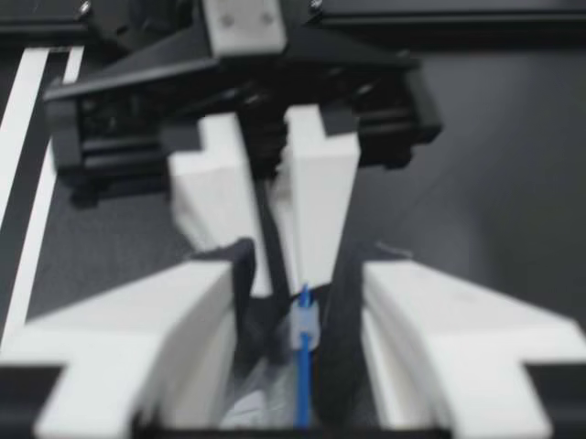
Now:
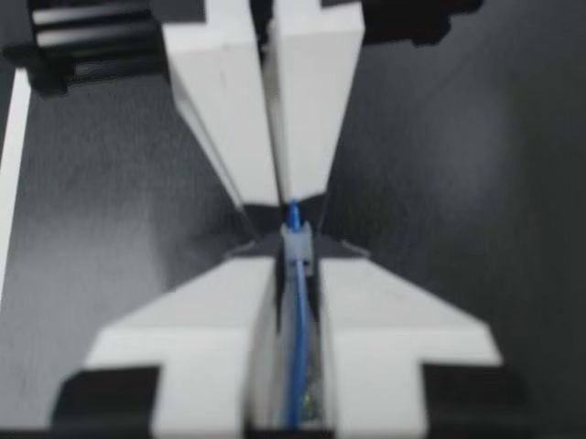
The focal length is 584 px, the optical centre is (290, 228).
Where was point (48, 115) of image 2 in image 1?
[63, 228]
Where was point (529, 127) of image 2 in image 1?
[494, 236]
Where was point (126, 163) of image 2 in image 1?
[132, 269]
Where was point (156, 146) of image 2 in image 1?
[159, 255]
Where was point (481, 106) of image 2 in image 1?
[450, 219]
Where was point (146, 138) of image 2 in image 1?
[151, 248]
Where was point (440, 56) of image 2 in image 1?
[412, 176]
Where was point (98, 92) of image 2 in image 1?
[110, 208]
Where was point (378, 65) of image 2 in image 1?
[358, 184]
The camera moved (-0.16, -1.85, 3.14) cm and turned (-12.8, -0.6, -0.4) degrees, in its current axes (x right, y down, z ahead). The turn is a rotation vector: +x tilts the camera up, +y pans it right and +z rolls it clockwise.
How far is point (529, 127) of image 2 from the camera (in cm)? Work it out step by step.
Match in image 1: (494, 236)
Lens distortion: small
Corrected for the turn = (494, 236) rotated by (12.8, 0.6, 0.4) degrees = (506, 105)
Disparity in x = 506 - 529 = -23 px
Pixels from centre = 506 - 290 = 216 px
Depth = (focal length * move right - pixels from centre * move ahead) / disparity = (584 * (-0.16) - 216 * 3.14) / (-23) = (-93.44 - 678.24) / (-23) = -771.68 / (-23) = 33.6 cm
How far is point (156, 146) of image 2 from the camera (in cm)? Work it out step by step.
Match in image 1: (159, 255)
Lens distortion: small
Corrected for the turn = (159, 255) rotated by (12.8, 0.6, 0.4) degrees = (164, 123)
Disparity in y = 123 - 146 = -23 px
Pixels from centre = 123 - 228 = -105 px
Depth = (focal length * move down - pixels from centre * move ahead) / disparity = (584 * (-1.85) - (-105) * 3.14) / (-23) = (-1080.4 - (-329.7)) / (-23) = -750.7 / (-23) = 32.6 cm
